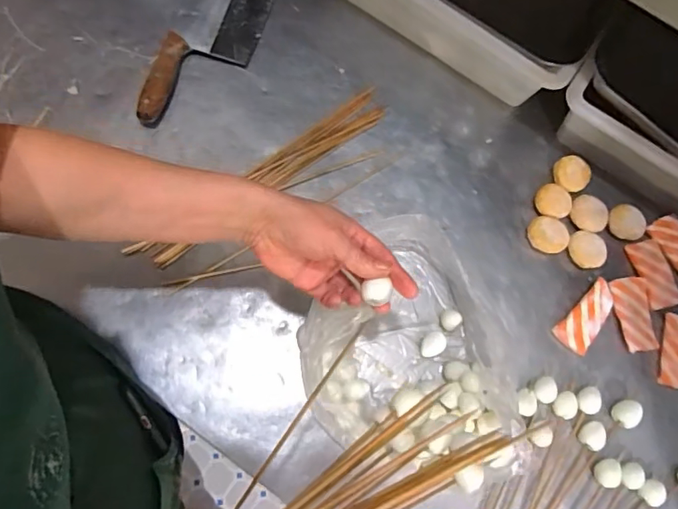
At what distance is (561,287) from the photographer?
1.901 feet

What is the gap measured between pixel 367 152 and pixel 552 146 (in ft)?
0.759

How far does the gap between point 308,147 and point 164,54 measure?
196mm

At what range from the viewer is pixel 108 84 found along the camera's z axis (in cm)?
60.6

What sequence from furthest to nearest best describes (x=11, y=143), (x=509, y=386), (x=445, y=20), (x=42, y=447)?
(x=445, y=20), (x=509, y=386), (x=11, y=143), (x=42, y=447)

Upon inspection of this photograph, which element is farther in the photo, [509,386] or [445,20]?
[445,20]

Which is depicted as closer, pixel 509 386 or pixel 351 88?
pixel 509 386

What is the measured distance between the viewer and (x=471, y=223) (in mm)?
606

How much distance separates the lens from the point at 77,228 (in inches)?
15.31

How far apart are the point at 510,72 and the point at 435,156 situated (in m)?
0.125

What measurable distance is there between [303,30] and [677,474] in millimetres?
650

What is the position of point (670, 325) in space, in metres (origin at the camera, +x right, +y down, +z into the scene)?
(0.363, 0.078, 0.560)

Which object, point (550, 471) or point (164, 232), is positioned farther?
point (550, 471)

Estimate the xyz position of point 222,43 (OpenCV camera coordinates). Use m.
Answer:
(-0.141, -0.256, 0.621)

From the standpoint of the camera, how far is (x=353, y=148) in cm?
62.3

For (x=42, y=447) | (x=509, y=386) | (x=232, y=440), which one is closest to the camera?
(x=42, y=447)

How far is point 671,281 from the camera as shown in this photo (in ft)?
1.895

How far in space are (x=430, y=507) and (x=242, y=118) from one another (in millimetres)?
477

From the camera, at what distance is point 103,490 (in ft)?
1.237

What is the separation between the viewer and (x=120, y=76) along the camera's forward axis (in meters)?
0.609

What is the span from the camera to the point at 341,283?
0.461 metres

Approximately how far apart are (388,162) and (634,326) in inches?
13.06

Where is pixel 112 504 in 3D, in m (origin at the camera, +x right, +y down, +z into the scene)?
(-0.168, 0.184, 0.378)
